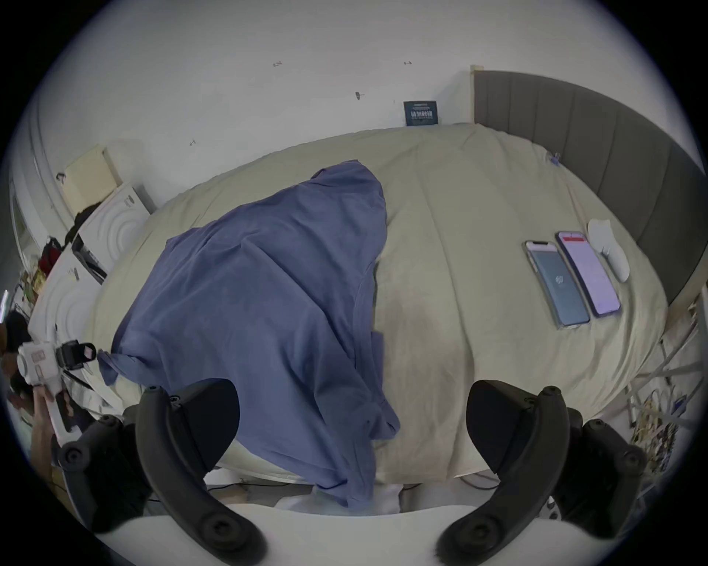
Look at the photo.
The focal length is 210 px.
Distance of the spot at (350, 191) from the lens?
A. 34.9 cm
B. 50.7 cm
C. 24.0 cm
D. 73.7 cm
A
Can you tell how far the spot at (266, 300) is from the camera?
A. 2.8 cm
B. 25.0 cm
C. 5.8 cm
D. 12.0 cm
B
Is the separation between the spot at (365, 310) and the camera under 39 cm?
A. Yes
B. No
A
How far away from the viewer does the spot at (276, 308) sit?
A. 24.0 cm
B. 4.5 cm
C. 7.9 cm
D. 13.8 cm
A
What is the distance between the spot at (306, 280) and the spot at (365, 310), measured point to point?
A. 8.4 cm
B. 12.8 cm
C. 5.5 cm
A
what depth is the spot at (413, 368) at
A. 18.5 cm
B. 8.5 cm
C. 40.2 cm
A
